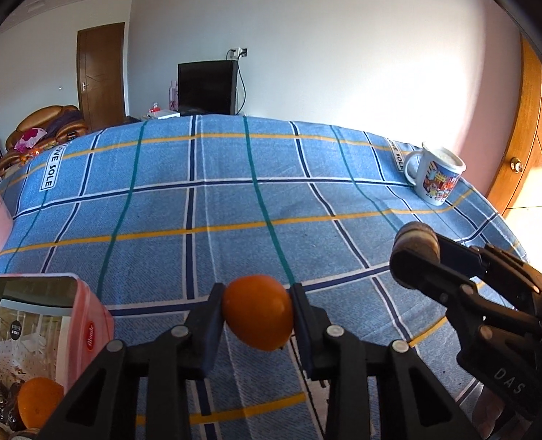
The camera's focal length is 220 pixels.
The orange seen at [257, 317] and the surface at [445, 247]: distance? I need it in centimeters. ~13 centimetres
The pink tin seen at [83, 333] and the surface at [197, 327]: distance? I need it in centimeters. ~7 centimetres
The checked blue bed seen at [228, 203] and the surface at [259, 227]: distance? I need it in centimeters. ~5 centimetres
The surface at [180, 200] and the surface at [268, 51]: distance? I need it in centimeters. ~145 centimetres
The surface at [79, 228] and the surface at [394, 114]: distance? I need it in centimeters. ~124 centimetres
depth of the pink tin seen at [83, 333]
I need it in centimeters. ~7 centimetres
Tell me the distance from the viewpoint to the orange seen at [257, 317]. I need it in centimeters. ~9 centimetres
